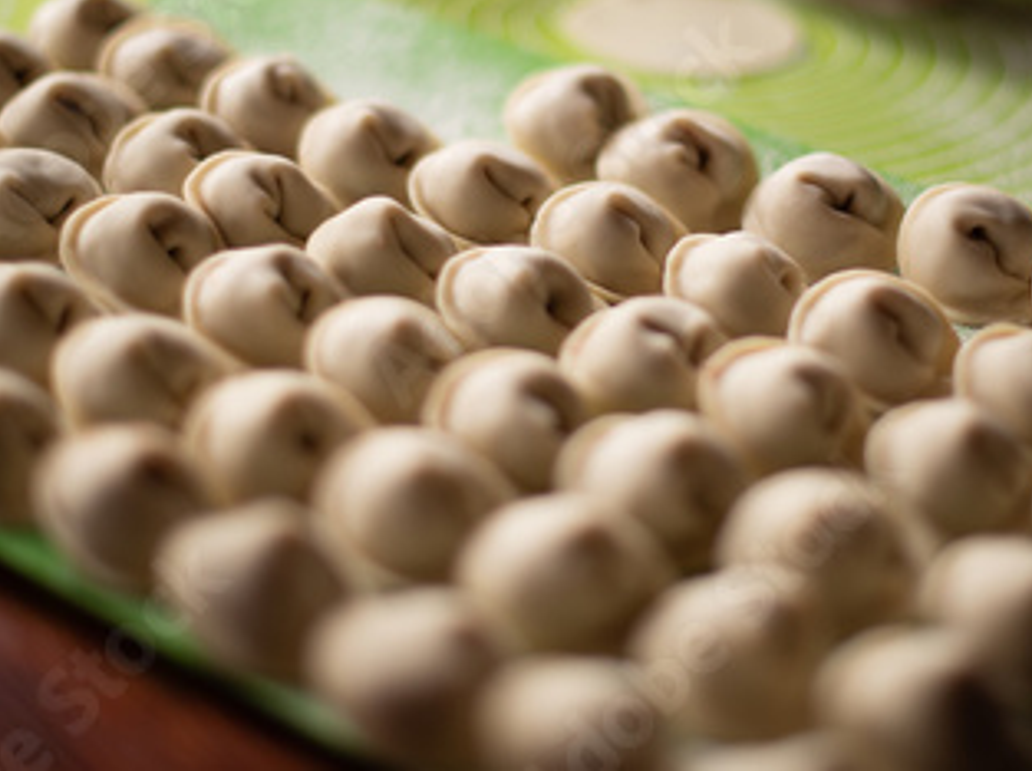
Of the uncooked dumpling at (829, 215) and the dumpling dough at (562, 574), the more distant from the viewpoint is the uncooked dumpling.
